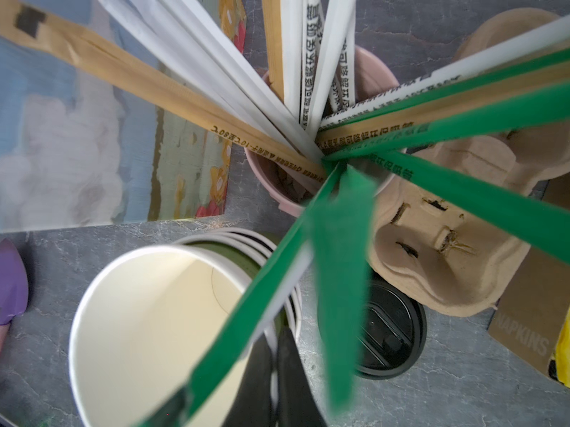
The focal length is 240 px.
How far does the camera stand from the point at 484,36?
179 millimetres

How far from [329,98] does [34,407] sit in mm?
508

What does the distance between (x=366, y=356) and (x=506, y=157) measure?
0.177 m

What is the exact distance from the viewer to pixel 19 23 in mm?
66

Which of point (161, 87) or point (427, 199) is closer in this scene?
point (161, 87)

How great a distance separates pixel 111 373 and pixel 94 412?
1.3 centimetres

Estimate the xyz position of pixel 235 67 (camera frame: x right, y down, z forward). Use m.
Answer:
(-0.026, -0.073, 0.123)

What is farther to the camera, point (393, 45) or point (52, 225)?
point (393, 45)

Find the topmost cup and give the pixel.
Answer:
(156, 326)

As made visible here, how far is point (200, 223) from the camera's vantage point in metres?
0.272

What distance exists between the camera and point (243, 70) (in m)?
0.127

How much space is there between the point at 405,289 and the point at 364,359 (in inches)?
2.63

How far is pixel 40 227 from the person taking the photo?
89 mm

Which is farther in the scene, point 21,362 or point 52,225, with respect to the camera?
point 21,362

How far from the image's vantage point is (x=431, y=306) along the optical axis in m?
0.189

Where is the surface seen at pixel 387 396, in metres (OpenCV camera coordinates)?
(0.101, 0.172, 0.252)

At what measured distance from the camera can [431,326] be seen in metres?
0.245

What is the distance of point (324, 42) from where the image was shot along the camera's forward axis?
119 mm
